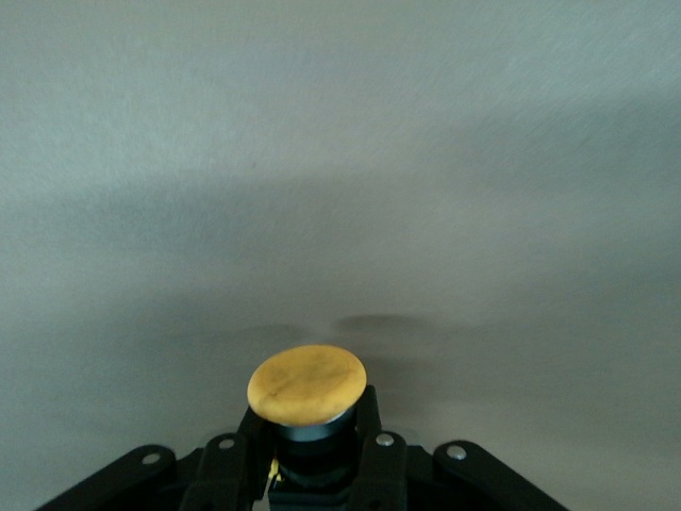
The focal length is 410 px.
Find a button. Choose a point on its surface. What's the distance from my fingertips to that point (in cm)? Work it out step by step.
Where the fingertips would meet: pixel (315, 407), depth ~ 16.4 cm
Button: pixel (306, 383), depth ~ 13.4 cm
Forward = object depth - fingertip depth = 13.4 - 16.4 = -3.0 cm
Right of the fingertips ~ -0.1 cm
Down from the fingertips ~ -1.9 cm
Total distance = sqrt(forward**2 + right**2 + down**2) = sqrt((-3.0)**2 + (-0.1)**2 + (-1.9)**2) = 3.6 cm
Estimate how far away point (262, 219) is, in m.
0.172
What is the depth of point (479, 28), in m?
0.143
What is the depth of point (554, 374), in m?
0.172
